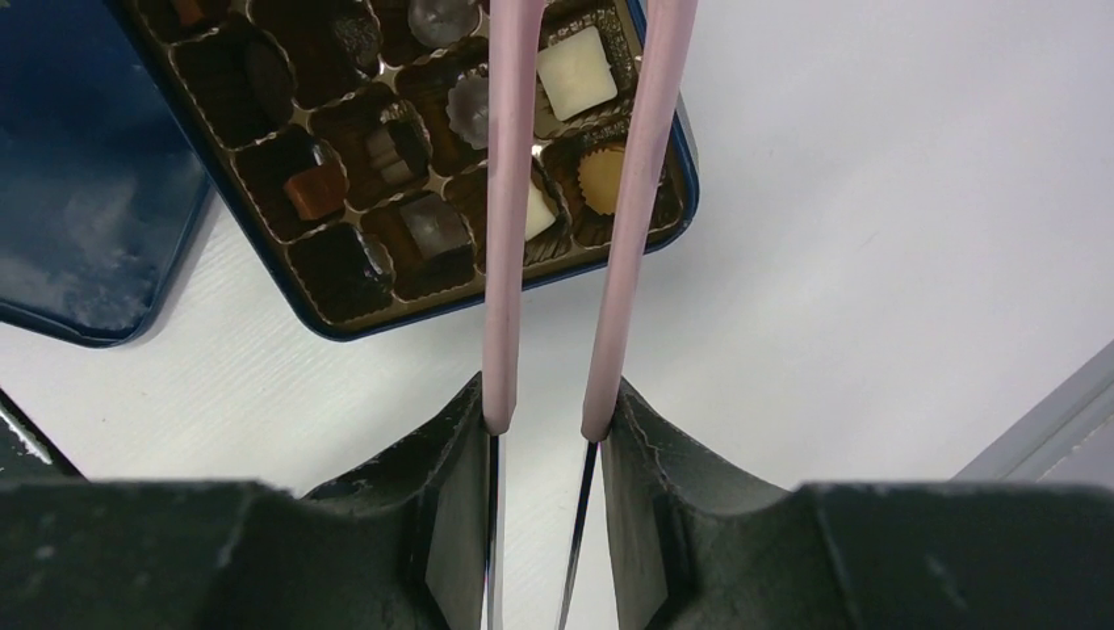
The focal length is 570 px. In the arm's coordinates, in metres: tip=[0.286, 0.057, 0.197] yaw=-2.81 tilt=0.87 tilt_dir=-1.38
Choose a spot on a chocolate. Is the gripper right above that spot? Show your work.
Chocolate: at (264, 64)
Spot straight below the gripper: (499, 336)
Gap right in the image ≈ -0.099 m
Gap up in the image ≈ 0.113 m
Image right, in the arm's axes = (cos(yaw), sin(yaw)) = (cos(-2.81), sin(-2.81)) = (-0.946, -0.326)
Image up, in the arm's axes = (-sin(yaw), cos(yaw)) = (0.326, -0.946)
Move = gap right × image right + gap up × image up = -0.099 × (-0.946, -0.326) + 0.113 × (0.326, -0.946) = (0.130, -0.075) m
New position = tip + move = (0.286, 0.057) + (0.130, -0.075) = (0.416, -0.018) m
Length of the move = √(0.130² + (-0.075)²) = 0.150 m
Lined up (within 0.02 m)? 0.150 ≥ 0.02, so no
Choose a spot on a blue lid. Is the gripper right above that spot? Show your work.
Blue lid: at (103, 176)
Spot straight below the gripper: (499, 336)
Gap right in the image ≈ -0.210 m
Gap up in the image ≈ 0.087 m
Image right, in the arm's axes = (cos(yaw), sin(yaw)) = (cos(-2.81), sin(-2.81)) = (-0.946, -0.326)
Image up, in the arm's axes = (-sin(yaw), cos(yaw)) = (0.326, -0.946)
Move = gap right × image right + gap up × image up = -0.210 × (-0.946, -0.326) + 0.087 × (0.326, -0.946) = (0.227, -0.014) m
New position = tip + move = (0.286, 0.057) + (0.227, -0.014) = (0.513, 0.043) m
Length of the move = √(0.227² + (-0.014)²) = 0.227 m
Lined up (within 0.02 m)? 0.227 ≥ 0.02, so no
